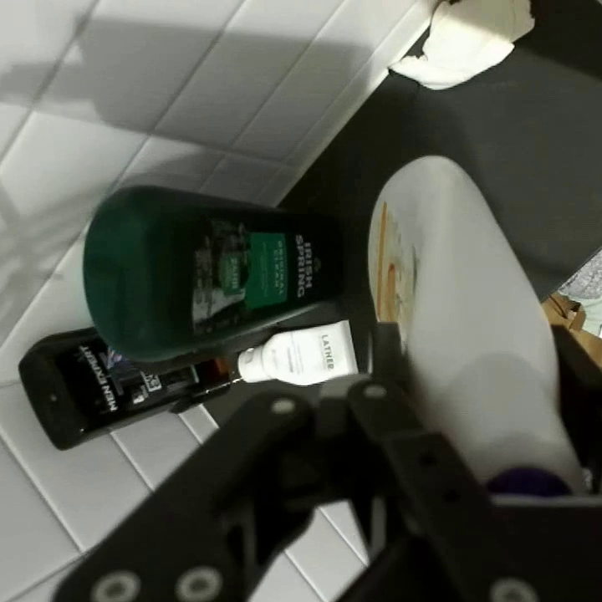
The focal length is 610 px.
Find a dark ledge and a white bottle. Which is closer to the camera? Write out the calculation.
Dark ledge: pixel (570, 142), depth ≈ 42.5 cm
White bottle: pixel (466, 243), depth ≈ 16.9 cm
Compare the depths: 16.9 < 42.5
Closer to the camera: white bottle
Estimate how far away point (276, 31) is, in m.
0.348
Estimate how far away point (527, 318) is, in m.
0.149
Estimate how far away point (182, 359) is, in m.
0.432
